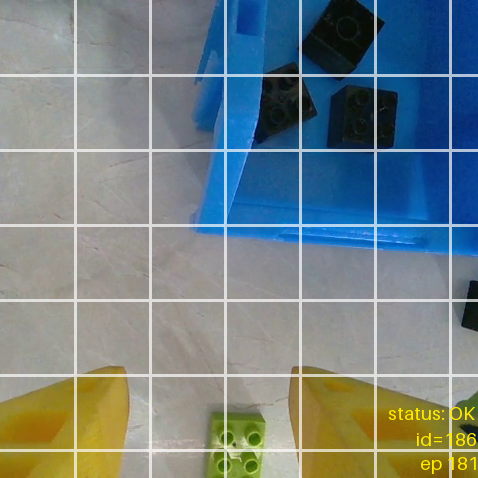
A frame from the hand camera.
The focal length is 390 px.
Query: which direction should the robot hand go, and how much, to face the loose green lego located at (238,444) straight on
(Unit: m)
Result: right 0.018 m, down 0.131 m
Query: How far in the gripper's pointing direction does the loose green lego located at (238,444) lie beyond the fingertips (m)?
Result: 0.081 m
